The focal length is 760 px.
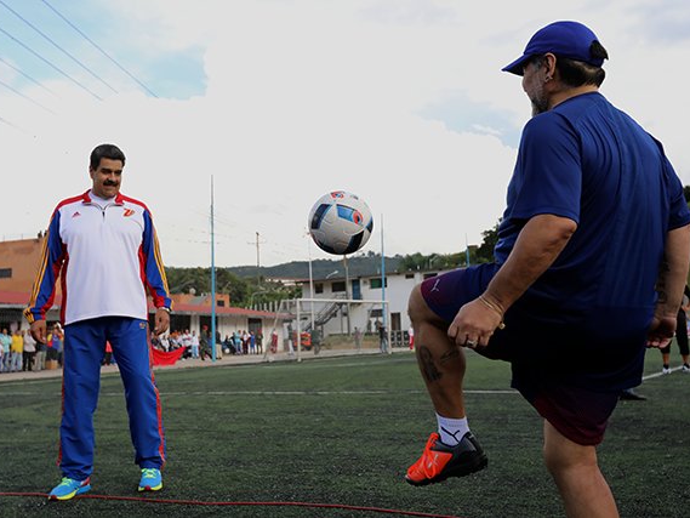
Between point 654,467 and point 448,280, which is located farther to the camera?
point 654,467

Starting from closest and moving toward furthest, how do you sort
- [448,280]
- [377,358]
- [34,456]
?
[448,280]
[34,456]
[377,358]

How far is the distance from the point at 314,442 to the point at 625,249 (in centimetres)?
363

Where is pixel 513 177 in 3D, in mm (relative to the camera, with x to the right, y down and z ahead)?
(529, -255, 2377)

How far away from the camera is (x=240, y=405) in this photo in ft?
28.4

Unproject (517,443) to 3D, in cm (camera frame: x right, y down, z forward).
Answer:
(115, 124, 508)

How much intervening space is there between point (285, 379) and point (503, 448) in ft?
31.0

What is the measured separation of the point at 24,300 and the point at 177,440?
2739 cm

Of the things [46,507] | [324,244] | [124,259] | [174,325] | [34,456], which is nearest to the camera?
[46,507]

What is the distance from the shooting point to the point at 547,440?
7.88 ft

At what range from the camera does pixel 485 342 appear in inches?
85.9

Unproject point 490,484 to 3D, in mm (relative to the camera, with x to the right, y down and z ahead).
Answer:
(733, 1136, 3813)

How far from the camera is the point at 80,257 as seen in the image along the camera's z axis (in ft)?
14.1

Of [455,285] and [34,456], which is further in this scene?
[34,456]

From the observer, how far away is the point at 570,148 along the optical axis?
7.09ft

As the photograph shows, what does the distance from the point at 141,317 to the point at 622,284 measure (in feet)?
9.53

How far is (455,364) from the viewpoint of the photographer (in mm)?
2645

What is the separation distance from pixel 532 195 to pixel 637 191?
0.36 meters

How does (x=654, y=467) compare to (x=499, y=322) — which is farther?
(x=654, y=467)

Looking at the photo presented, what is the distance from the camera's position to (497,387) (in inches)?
382

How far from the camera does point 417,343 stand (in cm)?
269

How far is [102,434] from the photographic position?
20.9 ft

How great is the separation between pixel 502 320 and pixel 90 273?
9.03 feet
